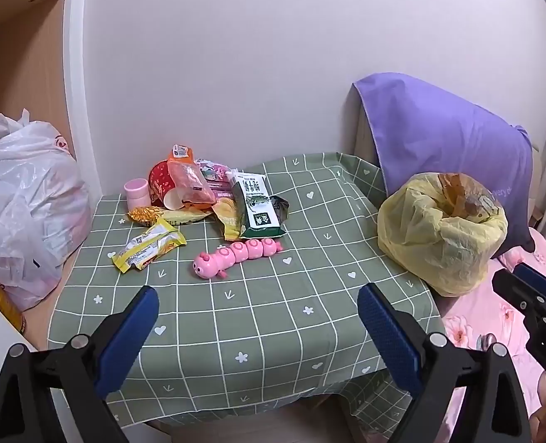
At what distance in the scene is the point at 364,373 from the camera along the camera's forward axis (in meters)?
0.34

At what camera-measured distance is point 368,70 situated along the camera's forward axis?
499 millimetres

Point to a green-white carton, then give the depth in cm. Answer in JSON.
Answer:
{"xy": [255, 203], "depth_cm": 44.7}

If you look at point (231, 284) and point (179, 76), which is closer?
point (231, 284)

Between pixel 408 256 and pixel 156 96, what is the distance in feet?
1.79

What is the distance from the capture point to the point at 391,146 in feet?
1.71

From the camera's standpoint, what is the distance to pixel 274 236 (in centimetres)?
42.4

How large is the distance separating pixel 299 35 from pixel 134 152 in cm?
42.5

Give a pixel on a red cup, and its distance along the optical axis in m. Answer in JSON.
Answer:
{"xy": [158, 179], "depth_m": 0.427}

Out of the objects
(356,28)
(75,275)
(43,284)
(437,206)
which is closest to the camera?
(43,284)

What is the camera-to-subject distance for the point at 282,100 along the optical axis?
1.643 ft

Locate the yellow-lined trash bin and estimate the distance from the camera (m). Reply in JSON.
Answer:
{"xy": [443, 228], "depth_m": 0.322}

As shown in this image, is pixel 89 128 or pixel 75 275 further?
pixel 89 128

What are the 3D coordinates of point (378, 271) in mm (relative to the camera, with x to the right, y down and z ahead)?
(177, 82, 396)

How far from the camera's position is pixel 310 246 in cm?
43.5

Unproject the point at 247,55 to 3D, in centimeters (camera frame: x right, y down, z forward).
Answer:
(-4.6, -32.9, 42.6)

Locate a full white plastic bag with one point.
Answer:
(13, 203)

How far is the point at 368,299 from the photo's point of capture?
103mm

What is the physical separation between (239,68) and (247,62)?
0.81 inches

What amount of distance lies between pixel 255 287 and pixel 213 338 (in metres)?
0.10

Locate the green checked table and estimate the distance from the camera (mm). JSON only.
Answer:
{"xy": [259, 328], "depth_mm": 297}

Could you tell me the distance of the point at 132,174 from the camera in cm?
50.0

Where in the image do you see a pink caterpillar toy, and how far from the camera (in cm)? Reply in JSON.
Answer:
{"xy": [239, 255], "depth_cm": 37.9}
